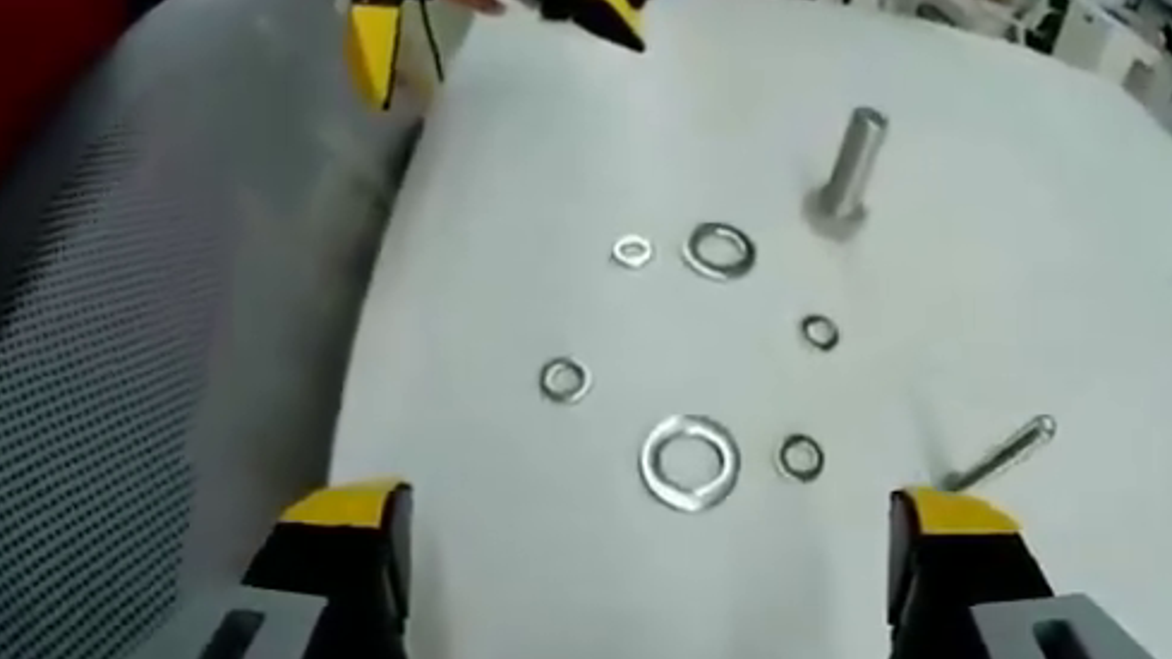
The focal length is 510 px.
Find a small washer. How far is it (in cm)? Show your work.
Location: (710, 231)
Endpoints: (684, 251), (753, 251)
Span in pixels = 753 - 684 = 69 px
True span ≈ 3.4 cm
Distance = focal length × true span / span in pixels = 510 × 3.4 / 69 = 25.1 cm
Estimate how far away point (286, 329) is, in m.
0.206
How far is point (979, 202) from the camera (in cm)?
28.3
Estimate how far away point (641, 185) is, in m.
0.273
